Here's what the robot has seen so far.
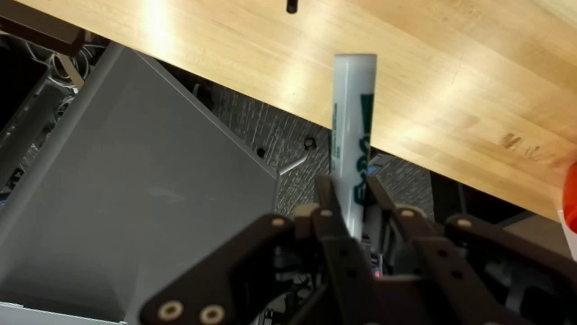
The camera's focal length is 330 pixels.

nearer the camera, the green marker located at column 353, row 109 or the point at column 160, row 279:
the green marker located at column 353, row 109
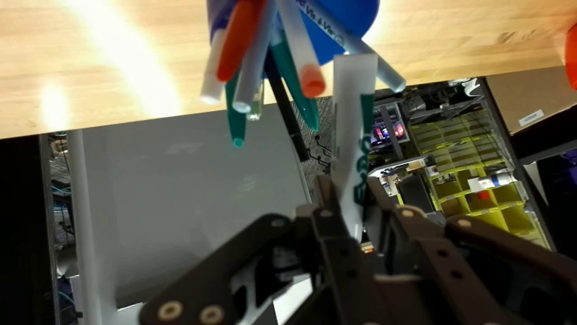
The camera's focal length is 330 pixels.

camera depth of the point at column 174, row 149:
1.25 meters
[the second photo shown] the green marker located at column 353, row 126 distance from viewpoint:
0.14 meters
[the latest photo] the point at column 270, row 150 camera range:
1.72 meters
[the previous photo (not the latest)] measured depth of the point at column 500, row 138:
0.46 meters
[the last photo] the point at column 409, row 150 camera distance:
3.63 meters
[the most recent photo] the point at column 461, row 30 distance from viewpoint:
0.40 meters
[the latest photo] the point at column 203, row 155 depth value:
1.35 meters
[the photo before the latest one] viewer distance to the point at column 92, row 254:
0.98 meters
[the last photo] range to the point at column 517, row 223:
3.54 meters
